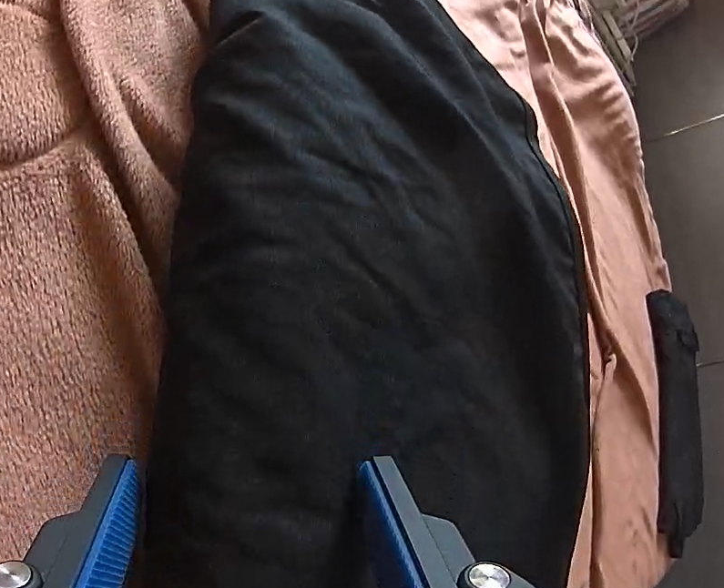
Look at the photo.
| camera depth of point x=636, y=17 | 1417 millimetres. |
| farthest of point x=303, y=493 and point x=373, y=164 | Point x=373, y=164. |
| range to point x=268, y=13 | 142 millimetres. |
